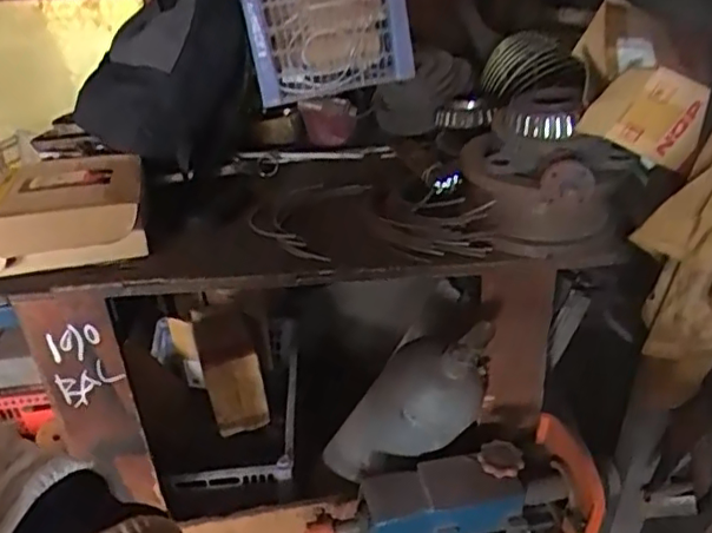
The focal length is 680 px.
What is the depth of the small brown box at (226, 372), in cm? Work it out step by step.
Edges: (216, 308), (245, 432)
Physical span ≈ 27.4 cm
Apparent span = √((245 - 216)² + (432 - 308)²) = 127 px
Distance from the camera = focal length · physical span / apparent span = 680 · 27.4 / 127 = 146.7 cm
